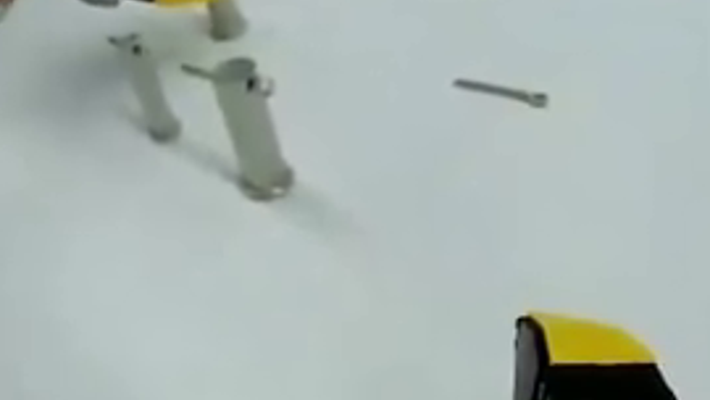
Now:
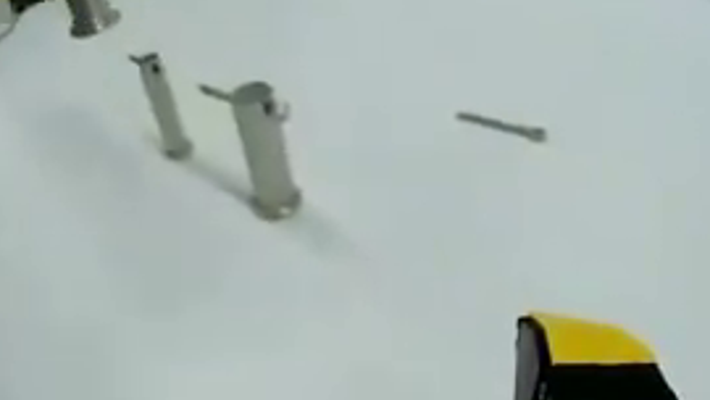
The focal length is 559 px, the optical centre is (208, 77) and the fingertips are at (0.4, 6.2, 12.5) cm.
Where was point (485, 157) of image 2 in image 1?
[482, 124]
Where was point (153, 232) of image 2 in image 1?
[143, 220]
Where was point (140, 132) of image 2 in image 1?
[126, 117]
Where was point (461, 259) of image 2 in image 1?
[459, 234]
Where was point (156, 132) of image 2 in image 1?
[141, 116]
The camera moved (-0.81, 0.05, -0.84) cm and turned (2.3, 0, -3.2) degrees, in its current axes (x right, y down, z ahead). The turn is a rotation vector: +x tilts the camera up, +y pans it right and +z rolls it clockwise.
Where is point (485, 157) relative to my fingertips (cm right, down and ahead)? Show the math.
Match in image 1: (482, 124)
Lens distortion: too large to triangulate
Estimated depth ~ 25.6 cm
Right of the camera ~ 14.0 cm
Down from the camera ~ 4.0 cm
Offset = (right, down, depth) - fingertips = (14.0, 4.0, 25.6) - (0.4, 6.2, 12.5) = (13.6, -2.2, 13.1) cm
Would the fingertips close on that exact spot? no
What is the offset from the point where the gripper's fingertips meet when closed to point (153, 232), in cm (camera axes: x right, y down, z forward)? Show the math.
Match in image 1: (143, 220)
Lens distortion: small
Without the rotation = (143, 220) rotated by (-2.3, 0, 3.2) degrees = (134, 240)
Shift in x = 134 - 153 = -19 px
Pixels from centre = 134 - 208 = -74 px
Depth = (focal length * move right - pixels from centre * move ahead) / shift = (559 * (-0.81) - (-74) * (-0.84)) / (-19) = (-452.79 - 62.16) / (-19) = -514.95 / (-19) = 27.1 cm
Right of the camera ~ -2.8 cm
Down from the camera ~ 7.7 cm
Offset = (right, down, depth) - fingertips = (-2.8, 7.7, 27.1) - (0.4, 6.2, 12.5) = (-3.2, 1.5, 14.6) cm
Would the fingertips close on that exact spot? no
